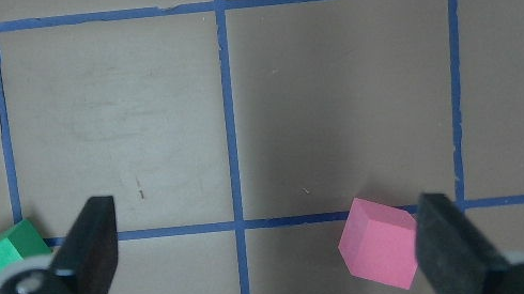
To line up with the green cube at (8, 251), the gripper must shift left.
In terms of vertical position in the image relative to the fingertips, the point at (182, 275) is further down.
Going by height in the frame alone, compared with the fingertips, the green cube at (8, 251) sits lower.
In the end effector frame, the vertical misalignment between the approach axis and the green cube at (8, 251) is 195 millimeters down.
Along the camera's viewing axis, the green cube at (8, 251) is 494 millimeters out.
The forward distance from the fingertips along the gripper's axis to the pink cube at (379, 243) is 284 millimeters.
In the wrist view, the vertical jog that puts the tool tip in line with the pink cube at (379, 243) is 173 millimeters down.
